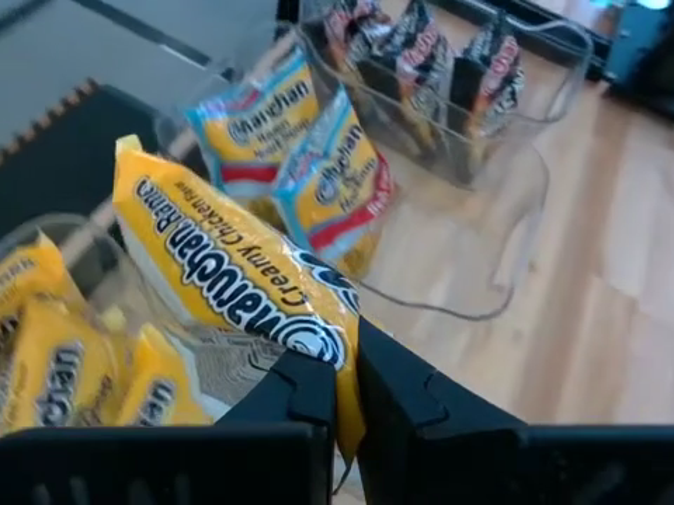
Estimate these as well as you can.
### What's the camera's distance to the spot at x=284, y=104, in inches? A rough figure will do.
14 inches

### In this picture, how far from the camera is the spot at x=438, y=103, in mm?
435 millimeters

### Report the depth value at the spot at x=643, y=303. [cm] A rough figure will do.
45 centimeters

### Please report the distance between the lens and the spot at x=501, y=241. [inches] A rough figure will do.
18 inches

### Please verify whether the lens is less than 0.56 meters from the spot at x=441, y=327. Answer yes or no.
Yes

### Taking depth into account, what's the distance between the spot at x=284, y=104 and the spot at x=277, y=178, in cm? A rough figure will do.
8 centimeters

